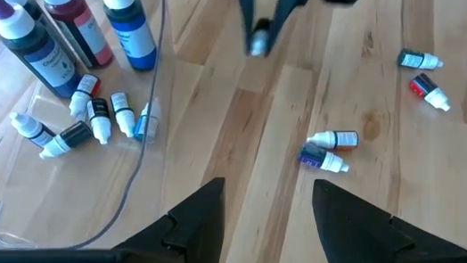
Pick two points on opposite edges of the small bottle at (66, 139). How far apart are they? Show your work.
Actual size ≈ 5.6 cm
Edges: (40, 156), (88, 127)
Size in pixels = √((88 - 40)² + (156 - 127)²) = 56 px
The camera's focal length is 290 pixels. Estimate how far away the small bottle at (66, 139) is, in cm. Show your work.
Depth = focal length × actual size / size in pixels = 290 × 5.6 / 56 = 29.0 cm
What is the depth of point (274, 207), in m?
0.274
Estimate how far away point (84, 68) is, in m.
0.336
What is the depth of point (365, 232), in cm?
6.9
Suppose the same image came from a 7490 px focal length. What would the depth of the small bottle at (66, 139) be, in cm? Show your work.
Depth = focal length × actual size / size in pixels = 7490 × 5.6 / 56 = 749.0 cm
